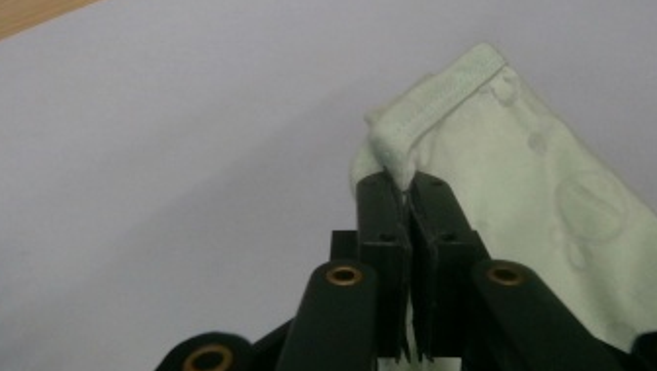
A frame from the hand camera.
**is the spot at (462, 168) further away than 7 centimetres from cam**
yep

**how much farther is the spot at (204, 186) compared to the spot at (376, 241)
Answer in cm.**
17.1 centimetres

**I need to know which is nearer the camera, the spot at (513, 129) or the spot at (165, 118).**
the spot at (513, 129)

